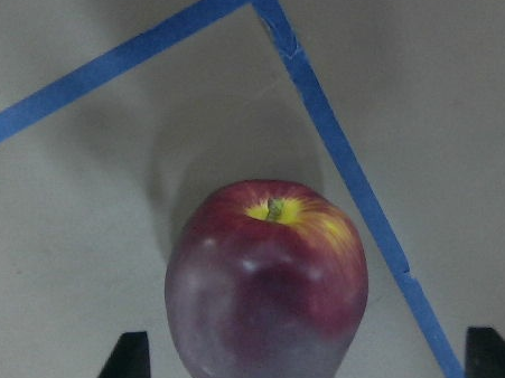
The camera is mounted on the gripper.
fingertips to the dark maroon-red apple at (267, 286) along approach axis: 23 millimetres
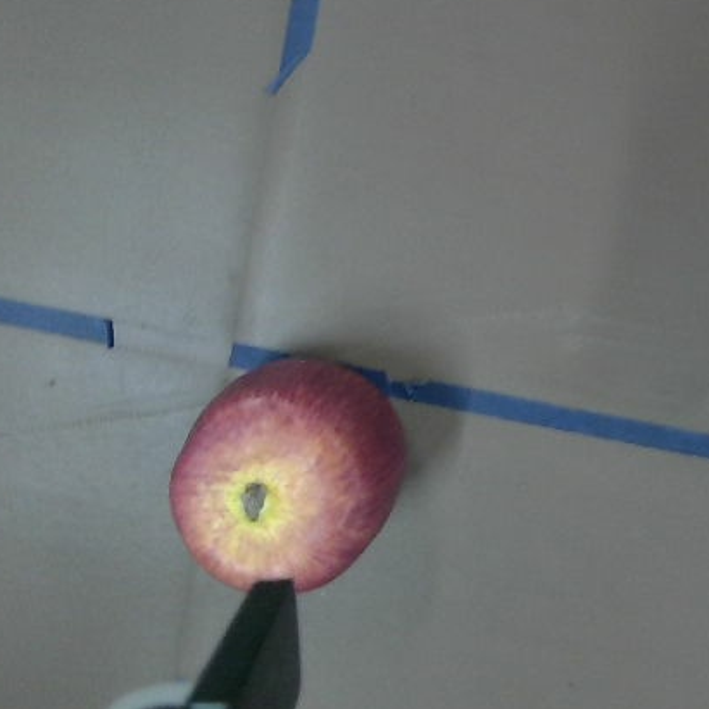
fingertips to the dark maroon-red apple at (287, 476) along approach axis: 93 millimetres
